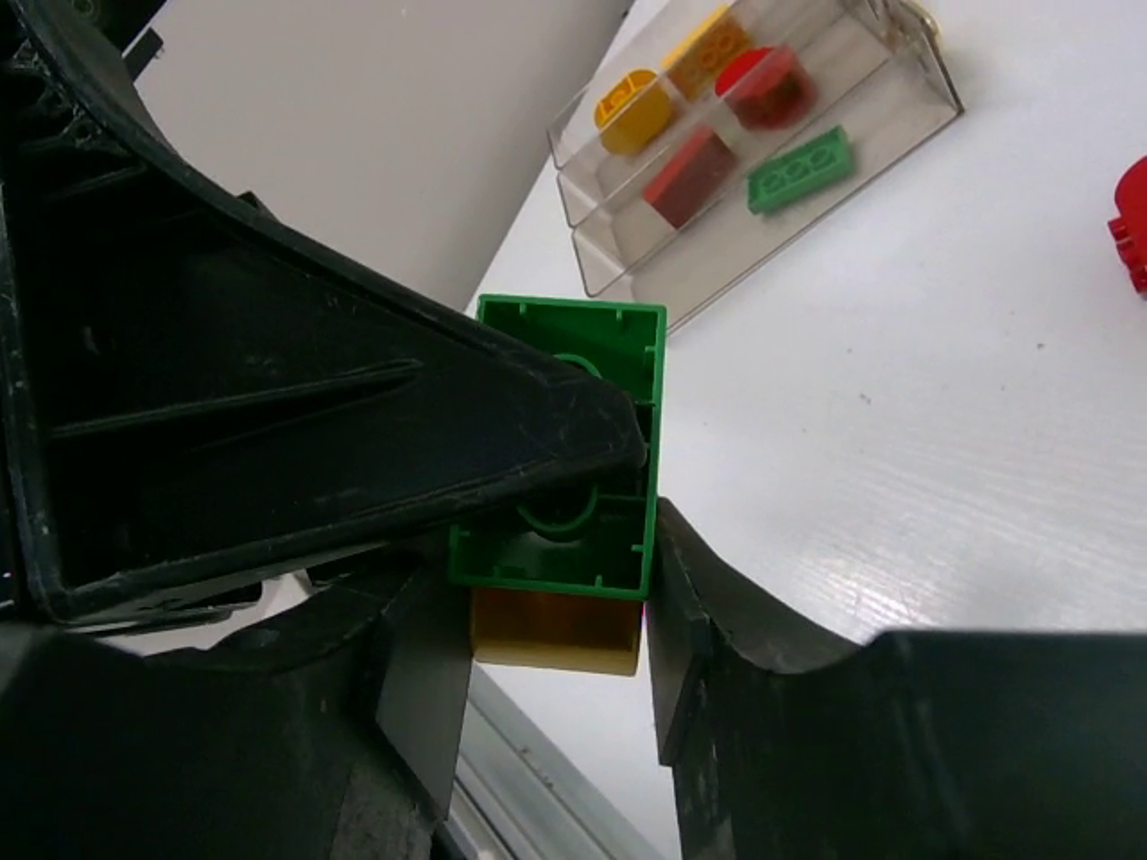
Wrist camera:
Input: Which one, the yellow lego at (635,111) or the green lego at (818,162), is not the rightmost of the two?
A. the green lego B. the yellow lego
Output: B
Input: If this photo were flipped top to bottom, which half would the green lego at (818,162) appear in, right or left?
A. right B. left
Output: A
